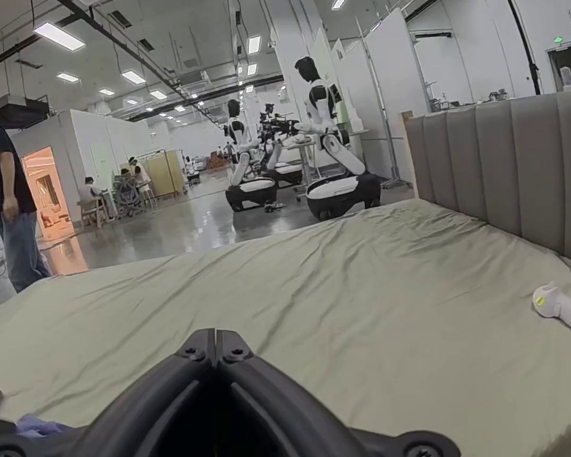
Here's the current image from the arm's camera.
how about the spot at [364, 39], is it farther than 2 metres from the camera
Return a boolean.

True

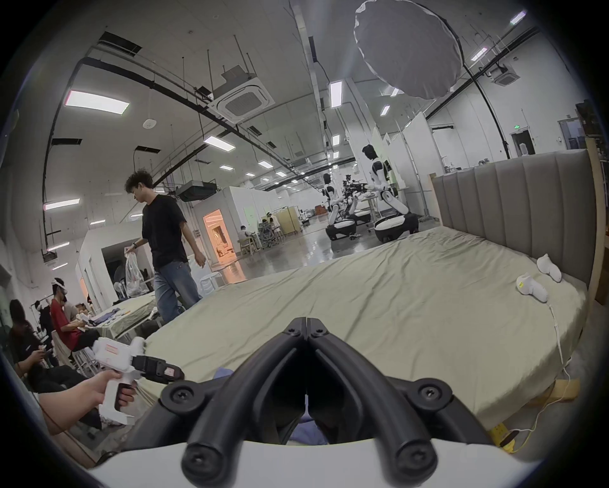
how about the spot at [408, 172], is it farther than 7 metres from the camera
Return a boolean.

False

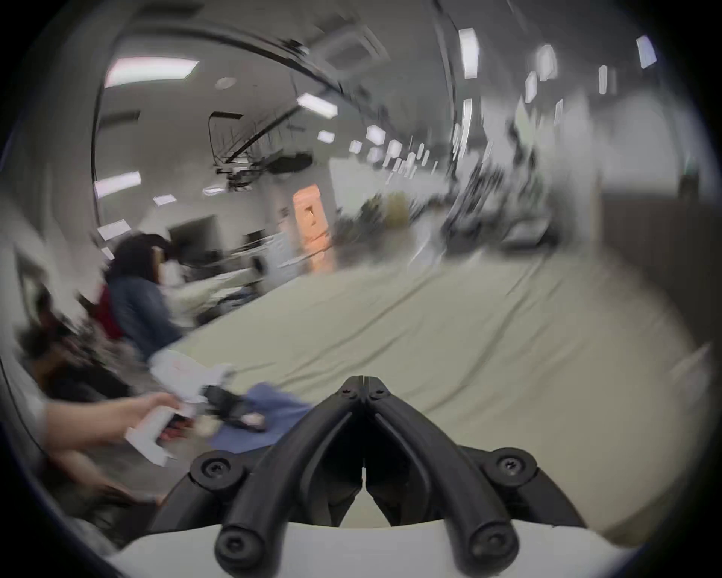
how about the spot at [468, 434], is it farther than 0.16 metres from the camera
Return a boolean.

True

